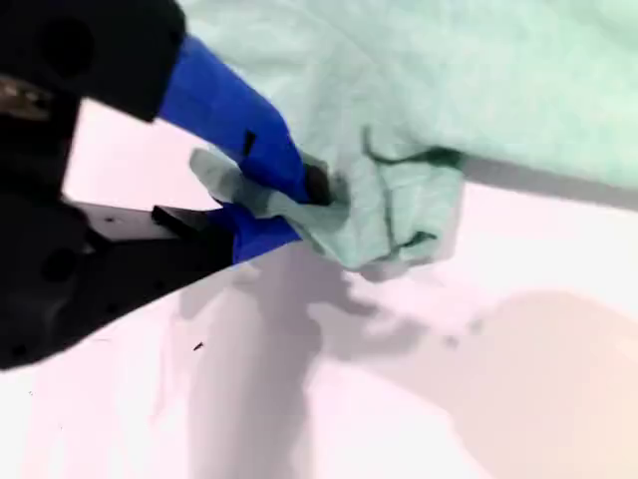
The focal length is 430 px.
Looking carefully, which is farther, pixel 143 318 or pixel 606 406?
pixel 143 318

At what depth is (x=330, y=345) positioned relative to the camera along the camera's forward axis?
0.116m

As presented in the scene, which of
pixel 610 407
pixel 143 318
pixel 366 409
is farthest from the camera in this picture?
pixel 143 318

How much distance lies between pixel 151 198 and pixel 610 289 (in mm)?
161

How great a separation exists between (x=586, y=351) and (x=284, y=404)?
0.263 ft

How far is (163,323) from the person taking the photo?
16.3 centimetres

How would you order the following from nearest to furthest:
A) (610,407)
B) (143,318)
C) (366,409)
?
(610,407) → (366,409) → (143,318)

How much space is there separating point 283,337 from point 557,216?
81mm

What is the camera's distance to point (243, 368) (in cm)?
13.4

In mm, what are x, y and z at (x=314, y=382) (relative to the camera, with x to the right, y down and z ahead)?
(-7, 45, 117)

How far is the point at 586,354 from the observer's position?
80 millimetres

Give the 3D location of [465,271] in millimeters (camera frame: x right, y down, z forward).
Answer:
(27, 10, 94)

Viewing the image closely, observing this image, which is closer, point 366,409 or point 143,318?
point 366,409

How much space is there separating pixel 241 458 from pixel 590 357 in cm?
10.2

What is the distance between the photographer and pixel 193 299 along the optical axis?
0.504 ft

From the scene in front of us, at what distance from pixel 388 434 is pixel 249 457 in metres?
0.050

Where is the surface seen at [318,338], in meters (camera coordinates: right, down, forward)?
(-0.006, 0.033, 0.118)

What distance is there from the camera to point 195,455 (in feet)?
0.467

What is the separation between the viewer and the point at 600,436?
0.077m

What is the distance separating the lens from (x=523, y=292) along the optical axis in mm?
87

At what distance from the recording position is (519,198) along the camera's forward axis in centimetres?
8.9

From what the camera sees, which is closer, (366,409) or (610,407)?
(610,407)

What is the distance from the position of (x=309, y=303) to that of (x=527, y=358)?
0.059 m
